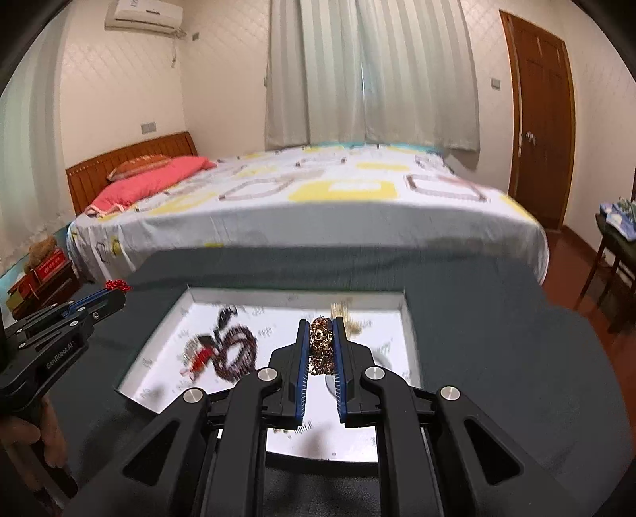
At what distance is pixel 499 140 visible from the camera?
4.516ft

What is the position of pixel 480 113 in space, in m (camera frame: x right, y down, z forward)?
(1.228, -1.186, 1.301)

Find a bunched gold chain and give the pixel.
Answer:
(321, 344)

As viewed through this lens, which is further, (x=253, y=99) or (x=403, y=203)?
(x=253, y=99)

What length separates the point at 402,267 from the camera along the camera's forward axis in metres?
0.423

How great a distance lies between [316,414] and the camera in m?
0.205

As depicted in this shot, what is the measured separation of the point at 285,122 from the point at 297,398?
1.998 metres

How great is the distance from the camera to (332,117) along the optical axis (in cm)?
156.5

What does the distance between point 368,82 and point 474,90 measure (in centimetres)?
82.5

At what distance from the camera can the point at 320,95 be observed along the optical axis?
1477mm

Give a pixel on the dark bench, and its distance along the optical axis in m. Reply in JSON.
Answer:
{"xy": [497, 358], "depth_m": 0.225}

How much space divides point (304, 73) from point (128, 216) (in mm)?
1566

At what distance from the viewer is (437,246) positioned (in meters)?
0.472

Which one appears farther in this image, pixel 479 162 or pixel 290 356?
pixel 479 162

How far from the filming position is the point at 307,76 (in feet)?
4.580

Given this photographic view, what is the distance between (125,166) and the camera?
1051 millimetres

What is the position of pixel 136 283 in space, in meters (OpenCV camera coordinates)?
(-0.432, 0.040, 0.449)

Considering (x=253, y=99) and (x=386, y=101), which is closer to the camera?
(x=386, y=101)

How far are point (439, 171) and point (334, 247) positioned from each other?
0.703 metres
